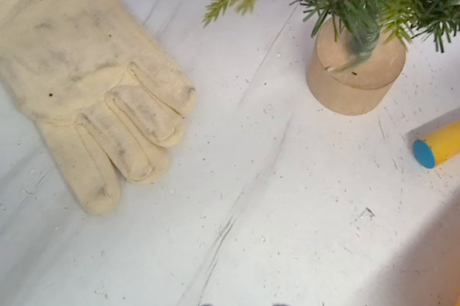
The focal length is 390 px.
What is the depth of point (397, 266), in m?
0.310
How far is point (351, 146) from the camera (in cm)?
35.1
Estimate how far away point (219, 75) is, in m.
0.378
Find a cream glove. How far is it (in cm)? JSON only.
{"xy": [87, 74], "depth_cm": 36.6}
